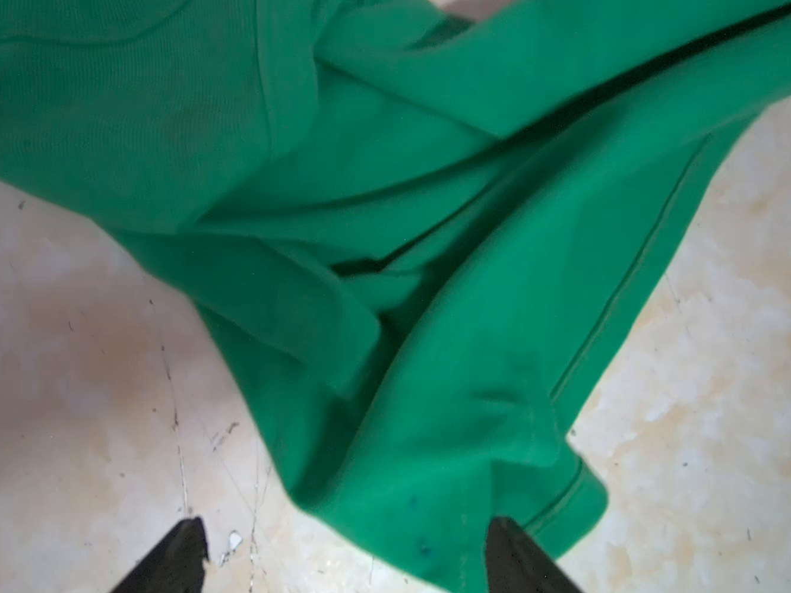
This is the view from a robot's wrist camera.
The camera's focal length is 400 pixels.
Prompt: Report the horizontal and vertical correction that brings the gripper in line with the green fabric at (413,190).
Response: Lining the jaws up with the green fabric requires a translation of 35 mm to the right and 53 mm up.

Prompt: What distance is the green fabric from the camera at?
Response: Seen from the camera, the green fabric lies at a depth of 181 mm.

